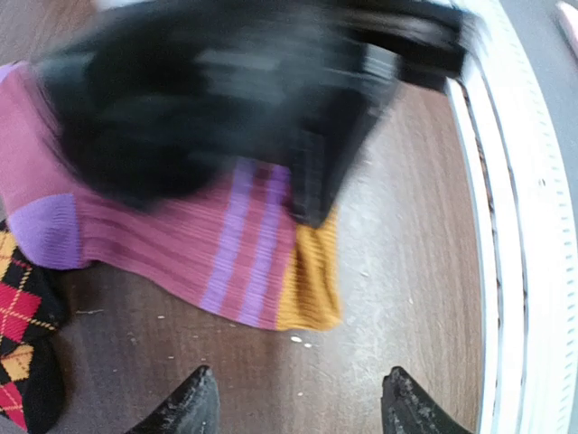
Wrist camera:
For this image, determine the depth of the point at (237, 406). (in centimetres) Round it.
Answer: Around 14 centimetres
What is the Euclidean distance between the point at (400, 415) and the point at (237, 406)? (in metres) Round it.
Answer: Around 0.10 metres
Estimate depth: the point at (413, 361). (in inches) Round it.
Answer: Around 6 inches
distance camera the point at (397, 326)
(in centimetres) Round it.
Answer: Around 16 centimetres
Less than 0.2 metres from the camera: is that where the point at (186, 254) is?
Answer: Yep
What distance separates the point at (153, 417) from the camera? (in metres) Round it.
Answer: Around 0.06 metres
